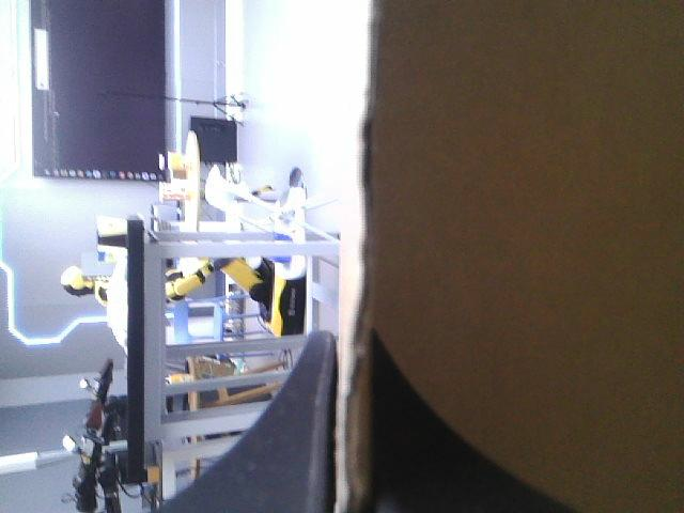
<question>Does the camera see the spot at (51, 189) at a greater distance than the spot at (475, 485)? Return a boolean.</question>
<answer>true</answer>
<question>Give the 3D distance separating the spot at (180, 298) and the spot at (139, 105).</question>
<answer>approx. 2.95 m</answer>
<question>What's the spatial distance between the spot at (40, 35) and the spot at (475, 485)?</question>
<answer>approx. 6.28 m</answer>
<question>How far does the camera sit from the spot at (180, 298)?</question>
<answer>approx. 3.52 m</answer>
